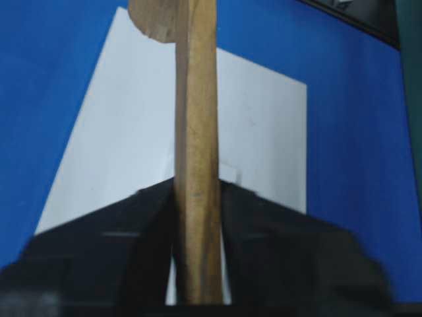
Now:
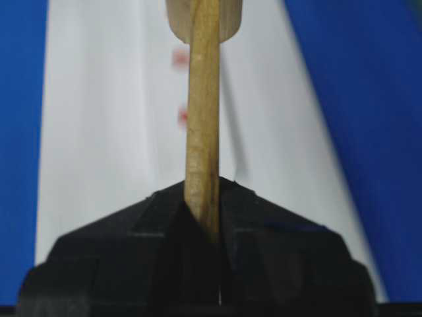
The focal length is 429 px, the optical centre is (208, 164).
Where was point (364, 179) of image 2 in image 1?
out of view
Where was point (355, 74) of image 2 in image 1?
out of view
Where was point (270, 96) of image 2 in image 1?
out of view
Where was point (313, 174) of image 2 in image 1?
out of view
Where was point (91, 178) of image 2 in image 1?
out of view
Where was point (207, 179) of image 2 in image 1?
moved
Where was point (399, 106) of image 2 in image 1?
out of view
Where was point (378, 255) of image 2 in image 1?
out of view
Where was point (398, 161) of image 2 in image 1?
out of view
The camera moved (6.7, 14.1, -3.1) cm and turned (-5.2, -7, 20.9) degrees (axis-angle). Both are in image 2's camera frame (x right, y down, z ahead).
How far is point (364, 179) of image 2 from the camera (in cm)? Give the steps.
Match in image 1: out of view, so can't triangulate
Depth ≈ 32.6 cm
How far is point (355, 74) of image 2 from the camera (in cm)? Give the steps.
Match in image 1: out of view, so can't triangulate
Depth ≈ 37.4 cm
